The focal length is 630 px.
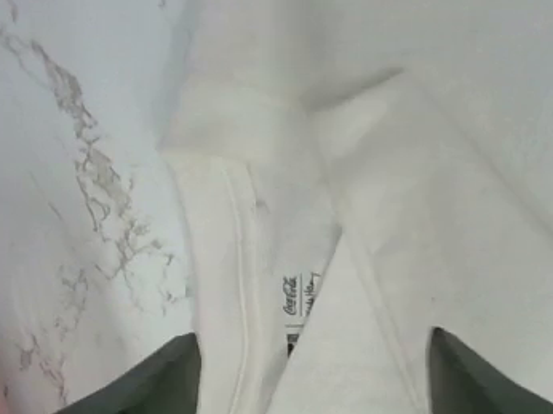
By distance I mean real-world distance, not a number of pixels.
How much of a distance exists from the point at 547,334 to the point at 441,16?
0.133 meters

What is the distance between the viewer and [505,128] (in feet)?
0.737

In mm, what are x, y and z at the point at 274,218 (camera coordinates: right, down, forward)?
(-1, 5, 245)

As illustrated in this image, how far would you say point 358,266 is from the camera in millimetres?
248

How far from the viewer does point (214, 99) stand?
0.234m

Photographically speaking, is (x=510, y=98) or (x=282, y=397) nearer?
(x=510, y=98)

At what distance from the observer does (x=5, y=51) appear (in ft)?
0.777

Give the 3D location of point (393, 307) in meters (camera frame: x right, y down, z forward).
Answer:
(0.048, 0.041, 0.251)

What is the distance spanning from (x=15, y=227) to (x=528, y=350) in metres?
0.216

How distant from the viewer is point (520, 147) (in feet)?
0.742

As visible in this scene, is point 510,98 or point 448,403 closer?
point 448,403

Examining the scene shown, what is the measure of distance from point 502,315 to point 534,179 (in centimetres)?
5.7

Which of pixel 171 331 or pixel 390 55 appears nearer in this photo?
pixel 390 55

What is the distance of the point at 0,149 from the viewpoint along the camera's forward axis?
249 millimetres

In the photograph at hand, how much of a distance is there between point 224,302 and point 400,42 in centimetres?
12.2

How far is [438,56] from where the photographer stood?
220 millimetres

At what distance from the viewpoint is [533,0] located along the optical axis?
8.31 inches

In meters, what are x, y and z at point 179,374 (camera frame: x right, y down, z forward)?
(-0.019, 0.033, 0.121)

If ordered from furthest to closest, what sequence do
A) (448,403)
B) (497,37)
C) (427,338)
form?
(427,338)
(497,37)
(448,403)

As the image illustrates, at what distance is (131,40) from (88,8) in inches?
0.69

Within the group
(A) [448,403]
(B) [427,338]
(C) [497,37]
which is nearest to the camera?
(A) [448,403]

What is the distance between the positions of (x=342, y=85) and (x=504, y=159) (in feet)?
0.214

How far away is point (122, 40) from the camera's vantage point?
231 millimetres
